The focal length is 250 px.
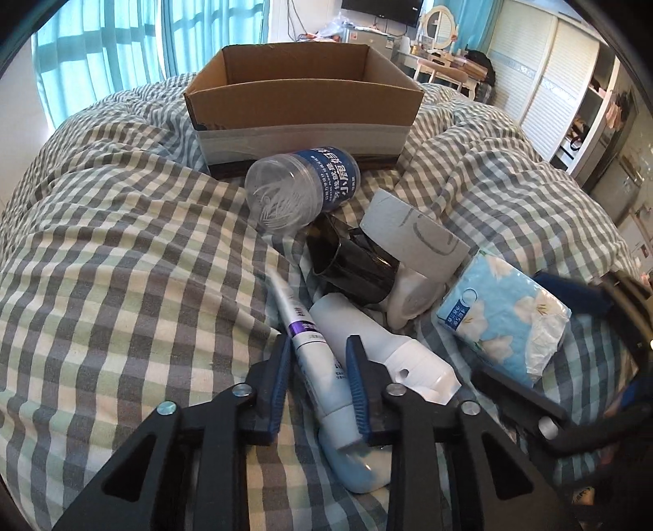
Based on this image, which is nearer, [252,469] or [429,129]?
[252,469]

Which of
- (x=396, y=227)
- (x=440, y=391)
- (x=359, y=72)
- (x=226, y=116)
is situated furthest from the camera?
(x=359, y=72)

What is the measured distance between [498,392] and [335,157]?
199 mm

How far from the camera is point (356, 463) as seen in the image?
0.256ft

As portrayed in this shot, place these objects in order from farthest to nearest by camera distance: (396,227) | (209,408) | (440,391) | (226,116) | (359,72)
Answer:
(359,72)
(226,116)
(396,227)
(440,391)
(209,408)

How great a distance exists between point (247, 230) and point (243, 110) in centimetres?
10.7

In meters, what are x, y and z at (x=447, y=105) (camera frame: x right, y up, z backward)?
(0.302, 0.402, -0.417)

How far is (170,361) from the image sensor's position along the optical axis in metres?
0.082

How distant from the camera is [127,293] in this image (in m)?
0.086

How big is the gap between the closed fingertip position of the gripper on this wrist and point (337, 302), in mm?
31

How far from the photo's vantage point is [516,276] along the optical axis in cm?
10.7

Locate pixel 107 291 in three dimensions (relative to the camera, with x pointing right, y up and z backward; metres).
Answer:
(-0.090, -0.005, -0.080)

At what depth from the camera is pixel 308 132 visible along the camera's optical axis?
20.3cm

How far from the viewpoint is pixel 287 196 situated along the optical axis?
17.4 centimetres

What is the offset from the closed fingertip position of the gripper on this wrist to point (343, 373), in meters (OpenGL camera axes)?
(0.012, -0.007, 0.024)

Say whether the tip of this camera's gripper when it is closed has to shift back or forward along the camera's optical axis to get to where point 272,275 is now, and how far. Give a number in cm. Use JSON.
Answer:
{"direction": "forward", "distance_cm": 2.3}

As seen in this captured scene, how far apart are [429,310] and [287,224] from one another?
0.121 meters

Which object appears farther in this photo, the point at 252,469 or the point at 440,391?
the point at 440,391

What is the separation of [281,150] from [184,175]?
94 millimetres

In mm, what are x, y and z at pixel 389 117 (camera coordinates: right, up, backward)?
(70, 155, -197)

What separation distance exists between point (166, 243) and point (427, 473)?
146 mm

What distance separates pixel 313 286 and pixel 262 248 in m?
0.045

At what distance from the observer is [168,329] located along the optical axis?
0.090m

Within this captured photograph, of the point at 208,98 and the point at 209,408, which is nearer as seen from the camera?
the point at 209,408

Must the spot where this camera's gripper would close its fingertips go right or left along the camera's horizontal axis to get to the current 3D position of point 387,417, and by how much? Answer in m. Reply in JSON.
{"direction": "right", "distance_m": 0.022}

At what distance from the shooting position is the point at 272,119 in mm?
185

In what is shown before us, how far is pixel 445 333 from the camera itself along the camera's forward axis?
0.134m
